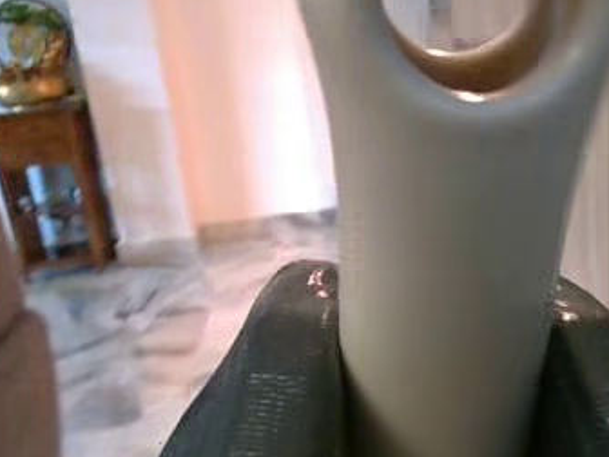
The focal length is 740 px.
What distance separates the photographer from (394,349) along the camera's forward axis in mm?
66

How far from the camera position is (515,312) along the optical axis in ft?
0.21

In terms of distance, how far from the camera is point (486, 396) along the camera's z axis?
0.220ft

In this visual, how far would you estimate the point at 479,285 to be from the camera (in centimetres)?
6.2

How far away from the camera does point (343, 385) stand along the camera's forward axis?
6.9cm

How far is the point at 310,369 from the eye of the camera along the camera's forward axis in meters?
0.06

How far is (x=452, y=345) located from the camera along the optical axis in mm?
64

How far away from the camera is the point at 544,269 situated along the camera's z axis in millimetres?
67

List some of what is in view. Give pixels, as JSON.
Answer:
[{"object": "white handle", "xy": [463, 222]}]
